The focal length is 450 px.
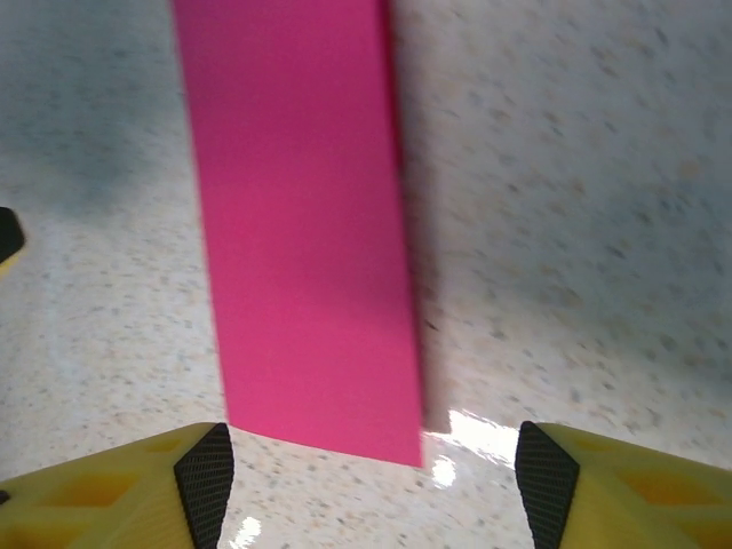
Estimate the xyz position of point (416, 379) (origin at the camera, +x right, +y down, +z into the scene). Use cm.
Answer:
(1.6, 3.2, 14.4)

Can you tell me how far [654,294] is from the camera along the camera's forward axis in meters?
0.111

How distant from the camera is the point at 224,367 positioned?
19.1 centimetres

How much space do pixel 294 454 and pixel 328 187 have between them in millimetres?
105

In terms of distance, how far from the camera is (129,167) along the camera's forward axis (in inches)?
8.49

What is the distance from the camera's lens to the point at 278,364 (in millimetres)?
174

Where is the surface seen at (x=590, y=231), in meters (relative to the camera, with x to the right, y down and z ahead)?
(0.058, -0.012, 0.117)

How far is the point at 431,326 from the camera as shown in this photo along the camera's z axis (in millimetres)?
142

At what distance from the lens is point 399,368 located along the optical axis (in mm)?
146

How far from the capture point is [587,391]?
121 mm

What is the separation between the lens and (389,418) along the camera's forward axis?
0.493 feet

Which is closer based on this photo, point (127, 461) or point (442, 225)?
point (127, 461)

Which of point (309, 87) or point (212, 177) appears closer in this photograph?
point (309, 87)

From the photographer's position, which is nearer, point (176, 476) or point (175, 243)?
point (176, 476)

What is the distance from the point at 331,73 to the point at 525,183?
75 millimetres

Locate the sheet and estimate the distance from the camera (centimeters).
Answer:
[303, 228], 16.1 centimeters

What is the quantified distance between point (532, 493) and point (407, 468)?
7.3 centimetres

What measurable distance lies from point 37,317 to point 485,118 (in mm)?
294
